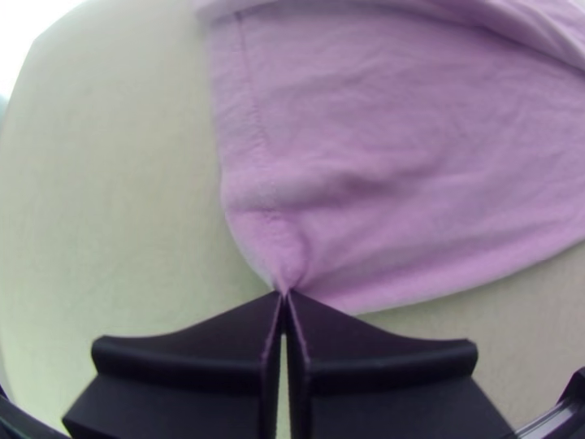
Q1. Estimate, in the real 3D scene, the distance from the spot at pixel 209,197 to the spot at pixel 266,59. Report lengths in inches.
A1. They're about 3.4 inches apart.

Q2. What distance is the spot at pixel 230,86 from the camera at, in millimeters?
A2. Around 142 millimeters.

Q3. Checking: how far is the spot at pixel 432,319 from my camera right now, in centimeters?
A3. Roughly 11.7 centimeters from the viewpoint.

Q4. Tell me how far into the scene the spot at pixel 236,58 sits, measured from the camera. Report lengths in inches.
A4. That's 5.7 inches.

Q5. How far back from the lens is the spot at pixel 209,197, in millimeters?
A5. It's 135 millimeters away.

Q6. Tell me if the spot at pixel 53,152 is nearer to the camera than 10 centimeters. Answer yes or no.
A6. no

